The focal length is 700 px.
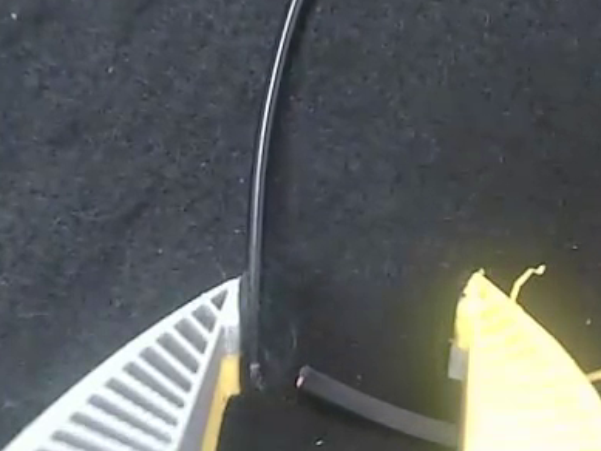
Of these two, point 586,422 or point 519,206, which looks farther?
point 519,206

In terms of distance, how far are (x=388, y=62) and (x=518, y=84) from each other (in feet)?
0.103

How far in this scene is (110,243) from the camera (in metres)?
0.141

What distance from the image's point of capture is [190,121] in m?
0.145

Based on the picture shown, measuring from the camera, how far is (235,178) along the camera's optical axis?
146 millimetres

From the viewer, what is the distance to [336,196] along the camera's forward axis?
15.1cm

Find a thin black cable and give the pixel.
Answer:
(266, 133)

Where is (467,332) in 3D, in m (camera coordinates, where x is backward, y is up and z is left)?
(-0.114, -0.017, -0.027)

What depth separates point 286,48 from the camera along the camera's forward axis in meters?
0.150

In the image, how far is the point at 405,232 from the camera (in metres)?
0.153

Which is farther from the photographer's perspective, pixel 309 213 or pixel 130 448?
pixel 309 213

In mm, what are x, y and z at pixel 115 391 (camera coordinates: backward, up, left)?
(-103, -24, 27)

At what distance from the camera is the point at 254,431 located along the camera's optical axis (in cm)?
14.4

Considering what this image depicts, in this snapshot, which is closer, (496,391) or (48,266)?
(496,391)

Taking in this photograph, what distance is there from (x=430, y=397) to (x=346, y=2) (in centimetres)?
8.8

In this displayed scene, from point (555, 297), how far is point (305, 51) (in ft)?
0.258

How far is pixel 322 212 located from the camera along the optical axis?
0.150 m

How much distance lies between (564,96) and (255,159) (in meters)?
0.075
